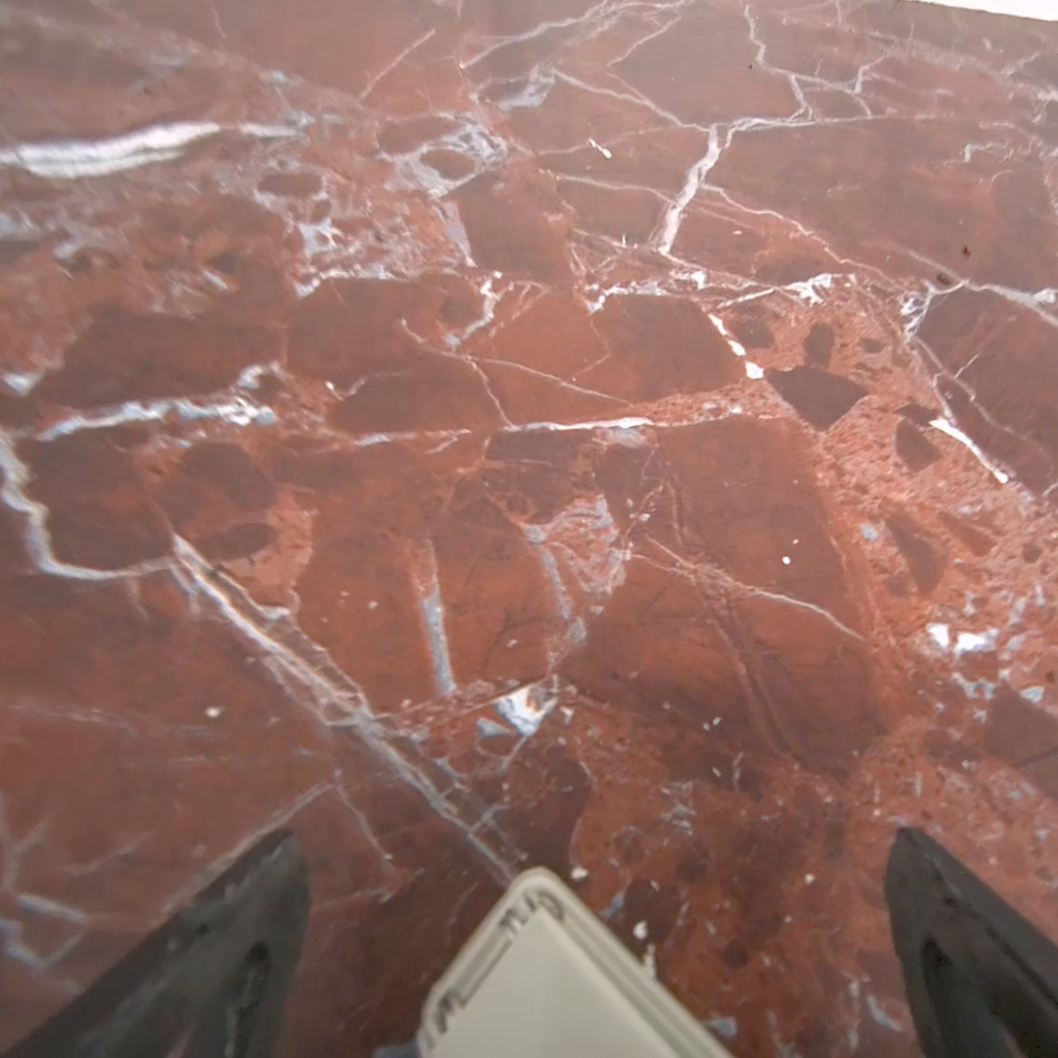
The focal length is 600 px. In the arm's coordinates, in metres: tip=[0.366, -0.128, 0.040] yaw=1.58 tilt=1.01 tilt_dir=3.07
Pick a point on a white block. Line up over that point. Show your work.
White block: pixel (556, 971)
Spot straight below the gripper: (572, 877)
Error right in the image ≈ -0.005 m
Error up in the image ≈ -0.012 m
Image right, in the arm's axes = (cos(yaw), sin(yaw)) = (cos(1.58), sin(1.58)) = (-0.009, 1.000)
Image up, in the arm's axes = (-sin(yaw), cos(yaw)) = (-1.000, -0.009)
Move = error right · image right + error up · image up = -0.005 · (-0.009, 1.000) + (-0.012) · (-1.000, -0.009) = (0.012, -0.005) m
Target = tip + move = (0.366, -0.128) + (0.012, -0.005) = (0.378, -0.133) m
Distance to move = √(0.012² + (-0.005)²) = 0.013 m
Lined up to begin with (within 0.02 m)? 0.013 < 0.02, so yes
